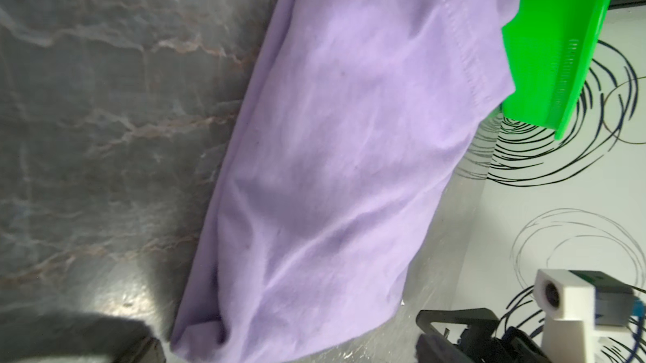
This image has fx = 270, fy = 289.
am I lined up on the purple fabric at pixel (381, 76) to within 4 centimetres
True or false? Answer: False
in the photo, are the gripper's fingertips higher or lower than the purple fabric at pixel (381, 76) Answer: Lower
